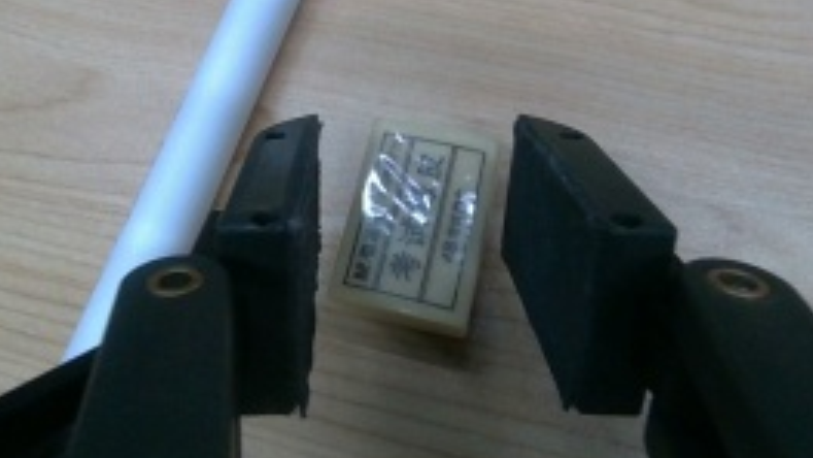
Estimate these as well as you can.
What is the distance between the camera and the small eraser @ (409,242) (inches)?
The camera is 4.2 in from the small eraser @ (409,242).
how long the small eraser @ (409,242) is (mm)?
Roughly 32 mm at its longest.
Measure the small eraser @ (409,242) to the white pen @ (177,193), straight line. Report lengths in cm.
That's roughly 4.1 cm.
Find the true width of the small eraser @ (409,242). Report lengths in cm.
About 2.1 cm, judging by the image.
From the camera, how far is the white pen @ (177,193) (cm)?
11.6 cm from the camera.
